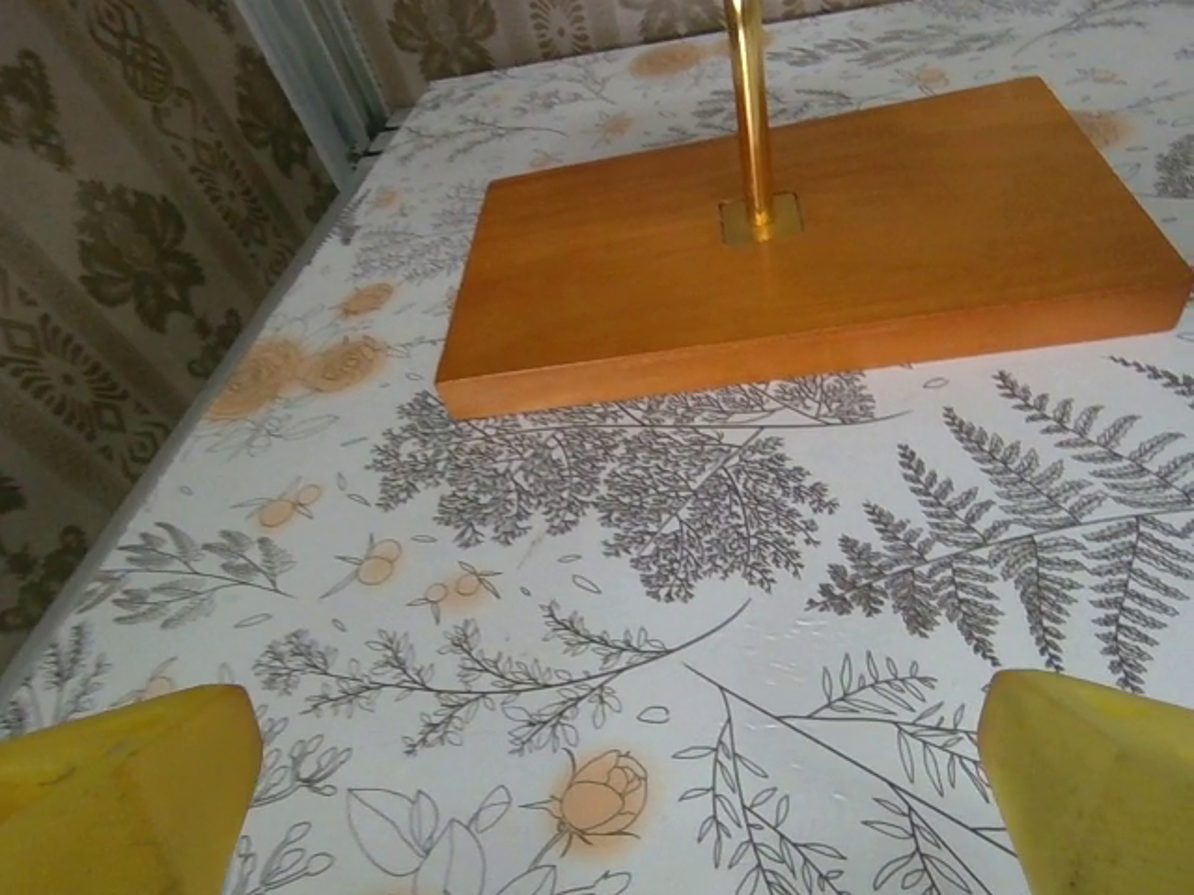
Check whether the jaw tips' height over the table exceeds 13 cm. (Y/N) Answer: N
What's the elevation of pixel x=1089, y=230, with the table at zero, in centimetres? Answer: 1.7 cm
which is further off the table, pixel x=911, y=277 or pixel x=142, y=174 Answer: pixel x=142, y=174
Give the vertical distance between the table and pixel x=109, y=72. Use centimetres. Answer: 7.8 cm
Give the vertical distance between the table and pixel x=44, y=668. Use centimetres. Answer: 0.0 cm
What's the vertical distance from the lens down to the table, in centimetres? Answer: 16.1 cm
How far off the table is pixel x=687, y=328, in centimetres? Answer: 1.7 cm
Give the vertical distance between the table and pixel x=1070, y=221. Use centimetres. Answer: 1.7 cm
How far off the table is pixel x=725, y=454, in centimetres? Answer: 0.0 cm
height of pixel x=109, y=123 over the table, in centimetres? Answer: 6.4 cm
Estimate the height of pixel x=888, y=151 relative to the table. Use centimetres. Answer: 1.8 cm
